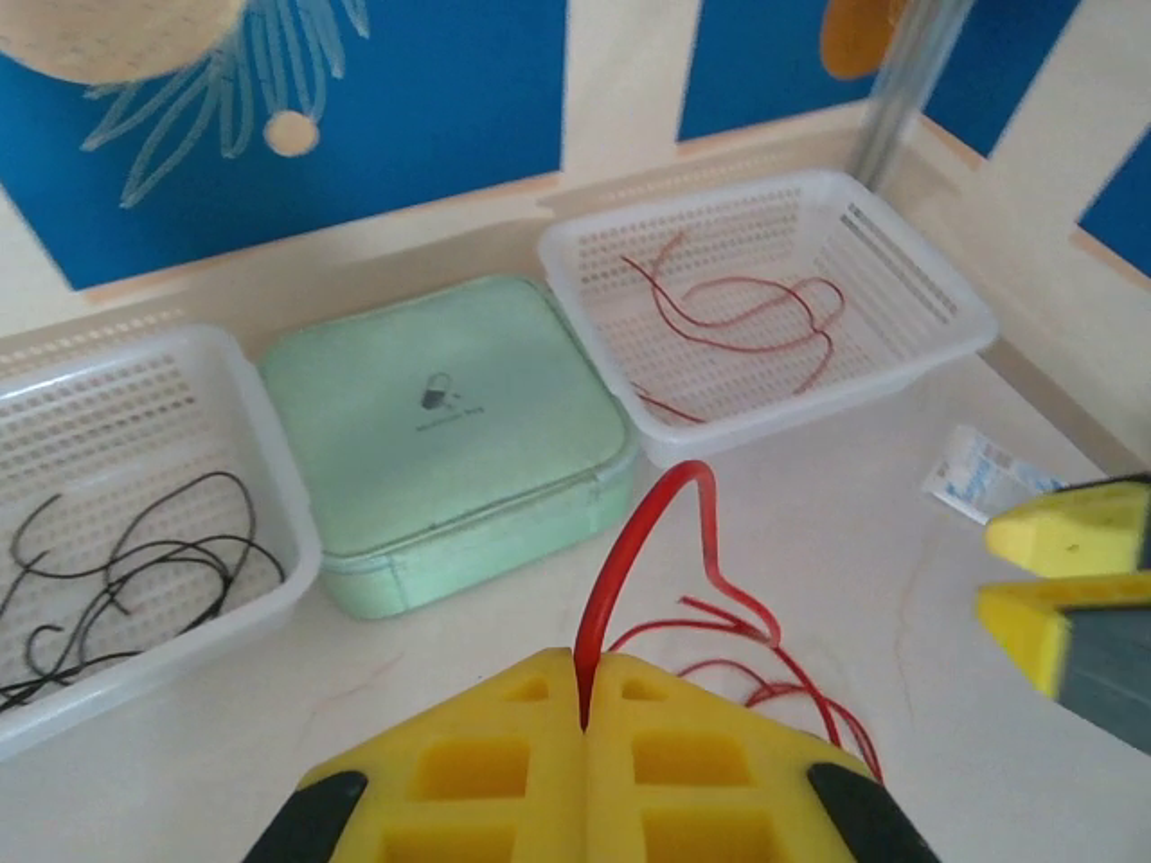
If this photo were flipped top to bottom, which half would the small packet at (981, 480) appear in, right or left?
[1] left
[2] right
2
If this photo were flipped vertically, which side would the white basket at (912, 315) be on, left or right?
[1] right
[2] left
1
